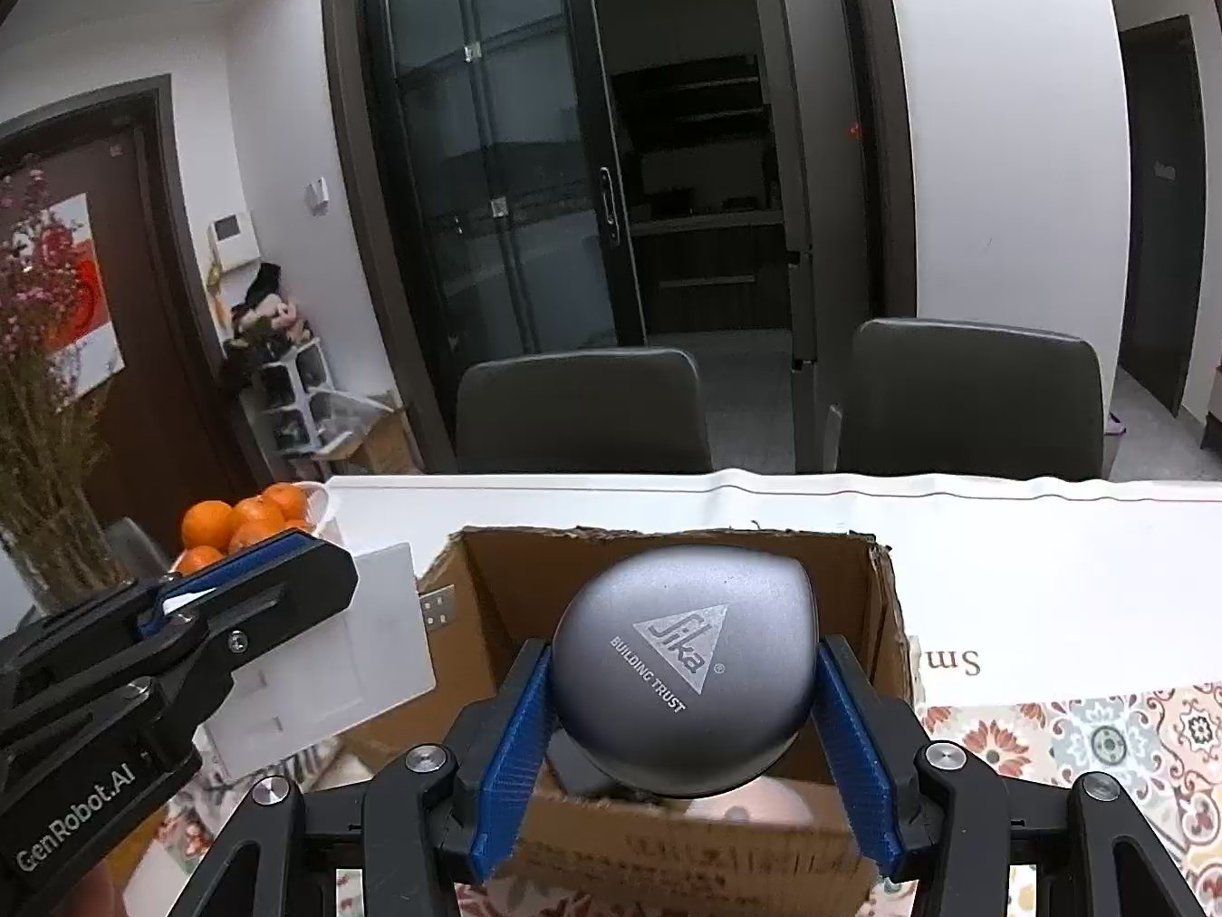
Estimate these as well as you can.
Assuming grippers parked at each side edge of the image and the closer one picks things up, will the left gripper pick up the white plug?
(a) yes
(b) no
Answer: (a) yes
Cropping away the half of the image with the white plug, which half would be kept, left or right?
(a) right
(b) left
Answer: (a) right
